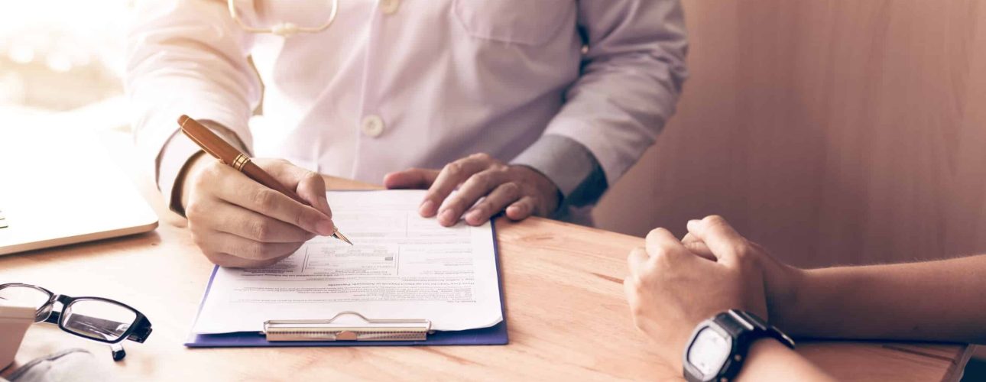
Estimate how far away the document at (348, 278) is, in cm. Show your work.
Edge pixels: (209, 281), (500, 278)
Actual size ≈ 29.9 cm
Size in pixels = √((500 − 209)² + (281 − 278)²) = 291 px
Focal length ≈ 760 px
Distance from the camera = focal length × actual size / size in pixels = 760 × 29.9 / 291 = 78.1 cm
